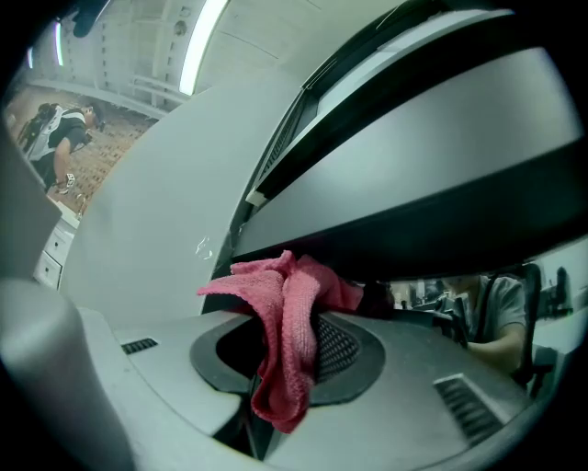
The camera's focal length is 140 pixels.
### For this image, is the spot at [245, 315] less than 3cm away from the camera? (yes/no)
no

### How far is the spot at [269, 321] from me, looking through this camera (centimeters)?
about 7.6cm

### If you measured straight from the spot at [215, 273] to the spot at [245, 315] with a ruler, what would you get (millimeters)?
about 157mm

